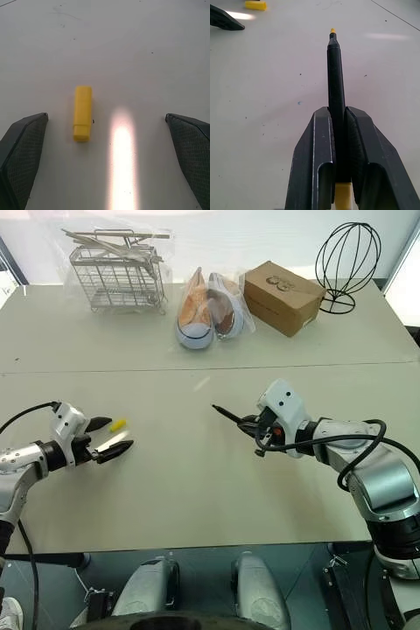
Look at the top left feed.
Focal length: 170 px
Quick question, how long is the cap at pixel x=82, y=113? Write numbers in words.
thirty-four millimetres
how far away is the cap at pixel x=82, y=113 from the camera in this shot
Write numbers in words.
ninety-eight millimetres
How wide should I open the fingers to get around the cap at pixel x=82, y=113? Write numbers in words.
ten millimetres
